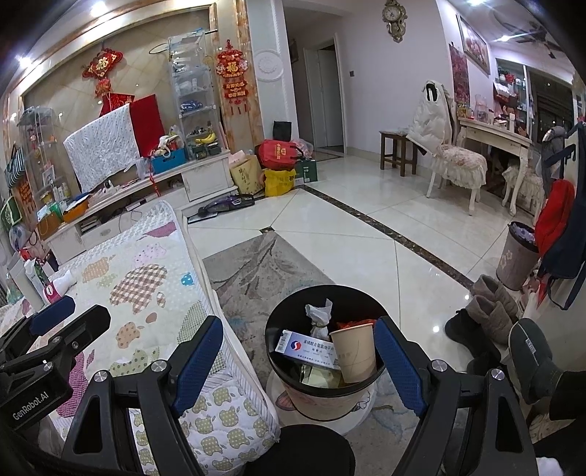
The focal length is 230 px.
what depth is the spot at pixel (110, 209) at
Use meters. Round it. Number only.
1.5
As seen in the photo, which lies farther from the camera: the spot at pixel (429, 213) or the spot at pixel (285, 167)?
spot at pixel (285, 167)
How far off is the spot at pixel (202, 114) from whoever took this picture, in meters? Round it. Number only.
1.6
Report the depth value at the spot at pixel (225, 354). Use meters. Round it. Number only.
0.2
